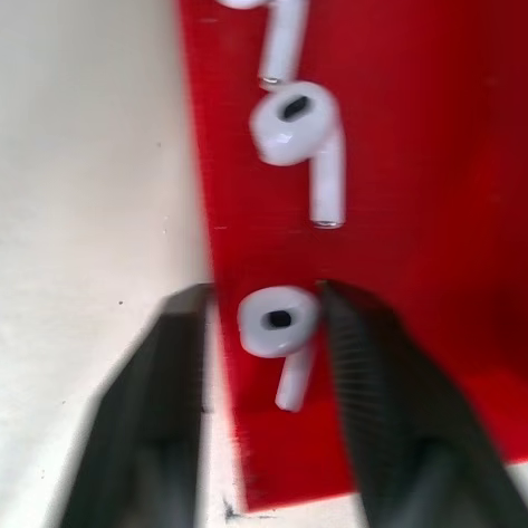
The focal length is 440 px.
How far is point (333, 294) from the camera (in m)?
0.087
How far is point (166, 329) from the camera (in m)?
0.077
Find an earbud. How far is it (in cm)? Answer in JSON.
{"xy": [296, 123], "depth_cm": 9.3}
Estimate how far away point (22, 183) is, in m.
0.104
